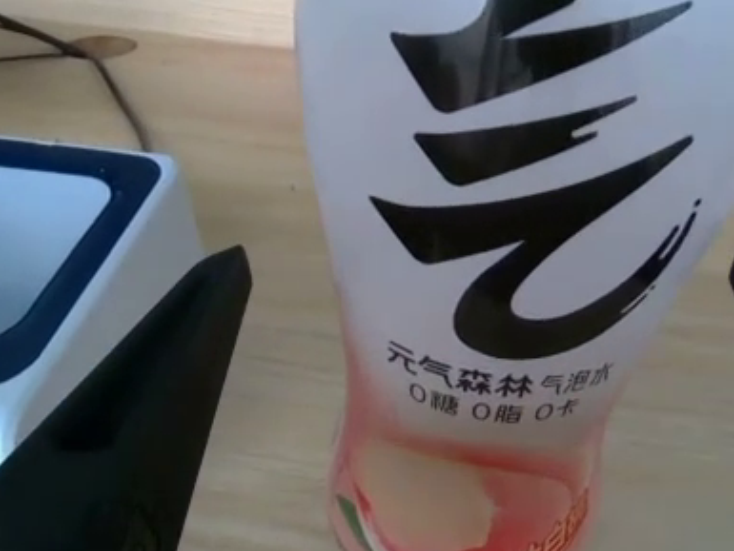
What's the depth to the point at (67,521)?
2.7 inches
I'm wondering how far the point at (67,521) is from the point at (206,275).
1.8 inches
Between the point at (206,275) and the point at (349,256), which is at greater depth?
The point at (206,275)
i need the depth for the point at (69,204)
7.9 inches
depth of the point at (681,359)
9.2 inches
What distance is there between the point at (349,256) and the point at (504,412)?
1.3 inches
